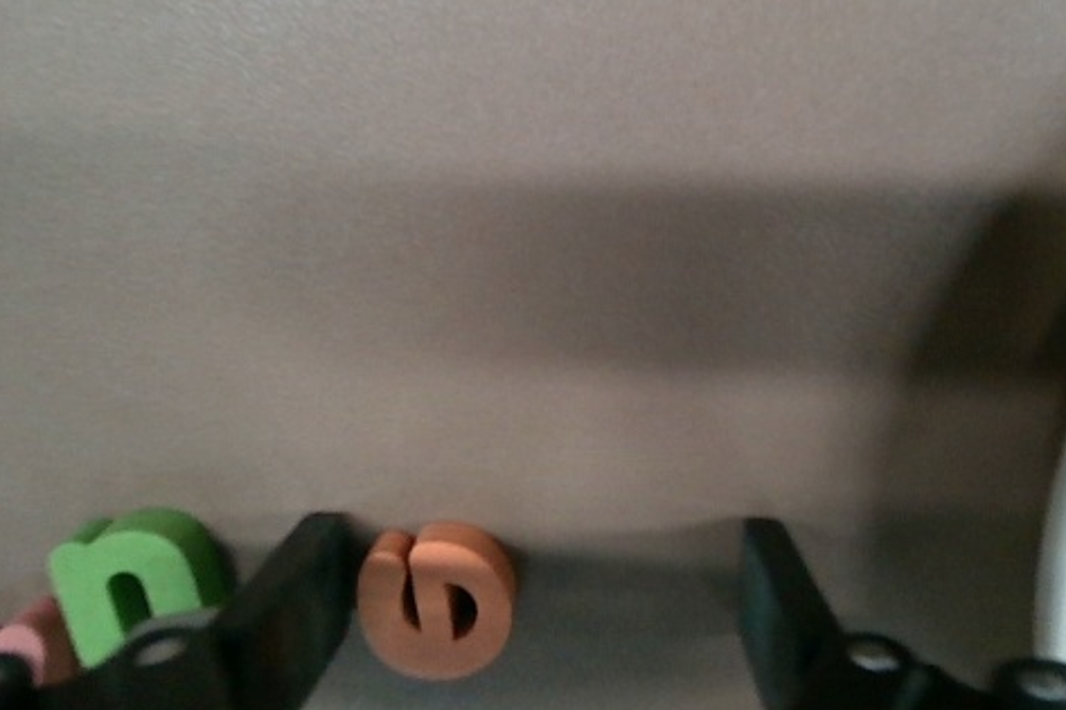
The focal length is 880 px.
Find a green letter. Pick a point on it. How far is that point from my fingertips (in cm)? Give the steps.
Where the fingertips would meet: at (550, 553), depth ≈ 16.4 cm
Green letter: at (147, 564), depth ≈ 14.2 cm
Ahead = object depth - fingertip depth = 14.2 - 16.4 = -2.2 cm
Right of the fingertips ≈ -6.5 cm
Down from the fingertips ≈ -0.6 cm
Total distance = √(ahead² + right² + down²) = √((-2.2)² + (-6.5)² + (-0.6)²) = 6.9 cm
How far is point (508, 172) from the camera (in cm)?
13.8
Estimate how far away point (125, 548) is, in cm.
14.2
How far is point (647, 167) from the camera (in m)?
0.138
